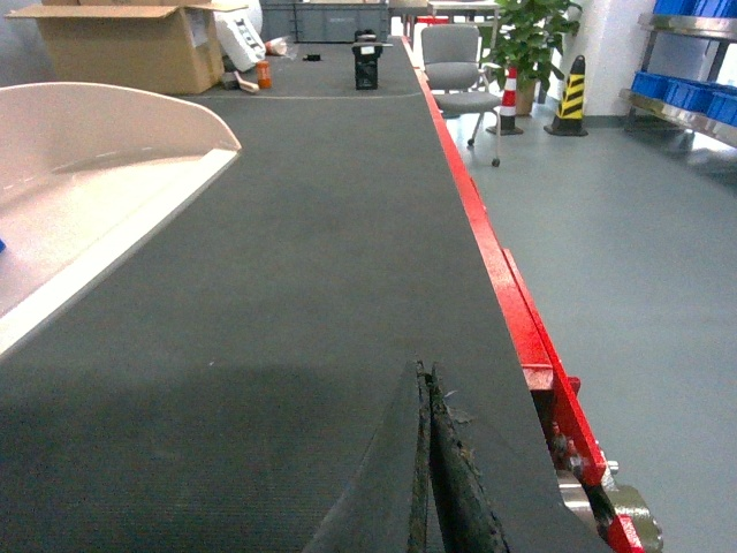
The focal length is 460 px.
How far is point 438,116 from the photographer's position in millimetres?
1224

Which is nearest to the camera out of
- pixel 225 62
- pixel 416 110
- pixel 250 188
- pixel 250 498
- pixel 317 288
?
pixel 250 498

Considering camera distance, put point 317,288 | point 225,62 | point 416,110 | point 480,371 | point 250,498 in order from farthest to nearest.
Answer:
1. point 225,62
2. point 416,110
3. point 317,288
4. point 480,371
5. point 250,498

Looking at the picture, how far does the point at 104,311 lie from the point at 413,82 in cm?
148.8

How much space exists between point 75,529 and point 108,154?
274 millimetres

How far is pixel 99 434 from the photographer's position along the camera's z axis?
1.207 feet

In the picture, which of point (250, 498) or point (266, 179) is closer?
point (250, 498)

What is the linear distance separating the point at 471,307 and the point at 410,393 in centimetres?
42.9

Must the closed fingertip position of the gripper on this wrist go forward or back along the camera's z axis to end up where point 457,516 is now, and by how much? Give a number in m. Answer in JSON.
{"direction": "back", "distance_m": 0.031}

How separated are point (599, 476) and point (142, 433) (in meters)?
0.360

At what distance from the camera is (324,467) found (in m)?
0.342

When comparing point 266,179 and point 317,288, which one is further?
point 266,179

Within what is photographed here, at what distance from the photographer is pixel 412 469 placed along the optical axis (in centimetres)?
7.4

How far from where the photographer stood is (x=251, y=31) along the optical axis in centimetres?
206.3

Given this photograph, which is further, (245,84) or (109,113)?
(245,84)

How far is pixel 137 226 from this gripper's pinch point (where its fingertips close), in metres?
0.252

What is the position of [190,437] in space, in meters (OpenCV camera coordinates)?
(-0.147, 0.120, 0.366)

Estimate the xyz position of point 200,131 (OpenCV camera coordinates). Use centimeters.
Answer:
(-13.4, -11.8, 35.2)

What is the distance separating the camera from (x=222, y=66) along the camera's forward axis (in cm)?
172.9

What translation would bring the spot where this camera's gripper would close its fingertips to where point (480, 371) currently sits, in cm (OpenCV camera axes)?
(8.7, 5.5, 32.4)

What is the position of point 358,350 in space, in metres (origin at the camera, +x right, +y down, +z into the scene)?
(-0.017, 0.063, 0.450)

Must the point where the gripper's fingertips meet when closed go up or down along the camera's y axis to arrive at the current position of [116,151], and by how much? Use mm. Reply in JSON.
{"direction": "up", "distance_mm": 130}

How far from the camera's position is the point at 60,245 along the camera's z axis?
0.968ft

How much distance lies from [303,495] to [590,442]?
22.2cm

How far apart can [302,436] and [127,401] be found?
16.0 cm

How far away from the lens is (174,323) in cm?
48.9

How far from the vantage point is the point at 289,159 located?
0.958 metres
